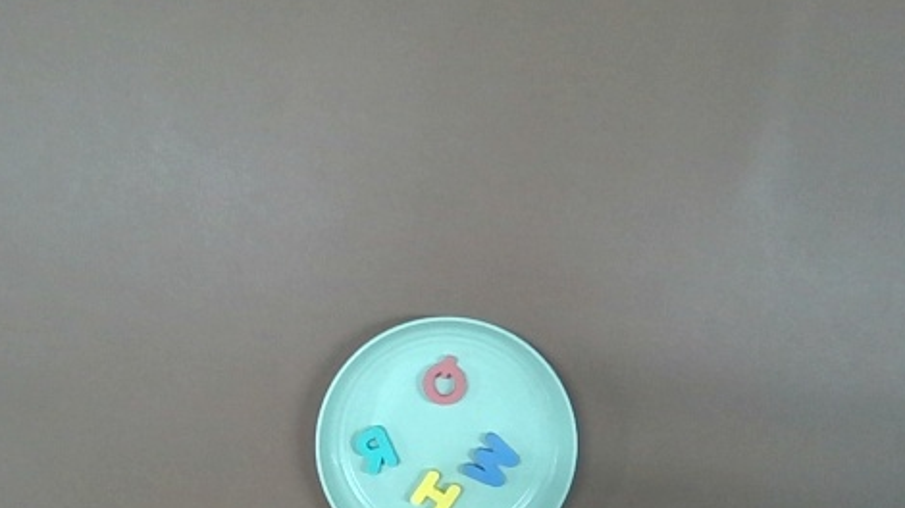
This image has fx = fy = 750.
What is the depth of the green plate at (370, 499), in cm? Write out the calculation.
Real span ≈ 19.8 cm
Opposite edges: (316, 445), (576, 445)
Span in the image = 576 - 316 = 260 px
Depth = focal length · real span / span in the image = 750 · 19.8 / 260 = 57.1 cm
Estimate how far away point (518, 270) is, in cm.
58.0
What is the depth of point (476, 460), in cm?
58.5
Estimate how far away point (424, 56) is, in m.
0.561
